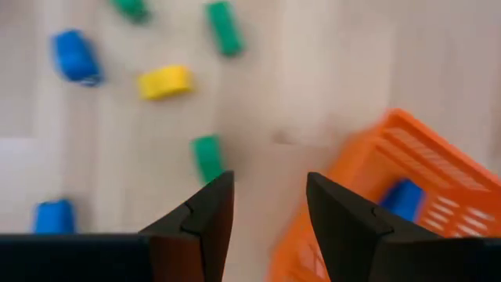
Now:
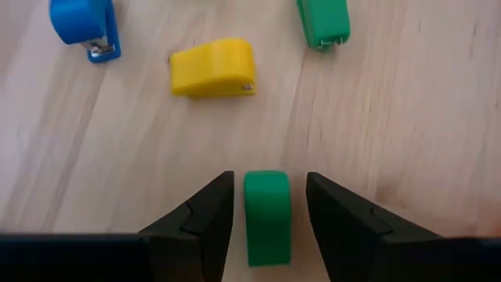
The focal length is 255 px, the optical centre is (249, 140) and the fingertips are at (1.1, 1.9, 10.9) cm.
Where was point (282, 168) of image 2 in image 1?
[215, 130]
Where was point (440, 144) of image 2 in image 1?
[307, 102]
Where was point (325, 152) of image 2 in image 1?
[240, 116]
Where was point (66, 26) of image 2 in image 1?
[72, 71]
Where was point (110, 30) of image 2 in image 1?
[95, 65]
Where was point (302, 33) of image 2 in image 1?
[216, 43]
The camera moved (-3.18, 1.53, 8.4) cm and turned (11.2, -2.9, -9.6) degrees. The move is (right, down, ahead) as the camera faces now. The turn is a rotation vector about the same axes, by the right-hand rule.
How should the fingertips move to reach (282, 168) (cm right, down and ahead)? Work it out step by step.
Same point in image 1: (215, 130)
Lens distortion: small
With the camera's turn undone = (215, 130) rotated by (-11.2, 2.9, 9.6) degrees = (226, 175)
Shift in x = 226 - 282 = -56 px
Pixels from centre = 226 - 249 = -23 px
Depth = (focal length × move right - pixels from centre × move ahead) / shift = (255 × (-3.18) - (-23) × 8.4) / (-56) = (-810.9 - (-193.2)) / (-56) = -617.7 / (-56) = 11.0 cm
Right of the camera = (x - centre x) × depth / focal length = (282 - 249) × 11.0 / 255 = 1.4 cm
Down from the camera = (y - centre y) × depth / focal length = (168 - 140) × 11.0 / 255 = 1.2 cm
From the fingertips = (right, down, depth) - fingertips = (1.4, 1.2, 11.0) - (1.1, 1.9, 10.9) = (0.3, -0.7, 0.1) cm
Between the fingers? yes
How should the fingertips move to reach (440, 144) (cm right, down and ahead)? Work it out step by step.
Same point in image 1: (307, 102)
Lens distortion: small
With the camera's turn undone = (307, 102) rotated by (-11.2, 2.9, 9.6) degrees = (322, 163)
Shift in x = 322 - 440 = -118 px
Pixels from centre = 322 - 249 = 73 px
Depth = (focal length × move right - pixels from centre × move ahead) / shift = (255 × (-3.18) - 73 × 8.4) / (-118) = (-810.9 - 613.2) / (-118) = -1424.1 / (-118) = 12.1 cm
Right of the camera = (x - centre x) × depth / focal length = (440 - 249) × 12.1 / 255 = 9.1 cm
Down from the camera = (y - centre y) × depth / focal length = (144 - 140) × 12.1 / 255 = 0.2 cm
From the fingertips = (right, down, depth) - fingertips = (9.1, 0.2, 12.1) - (1.1, 1.9, 10.9) = (8.0, -1.7, 1.2) cm
Between the fingers? no
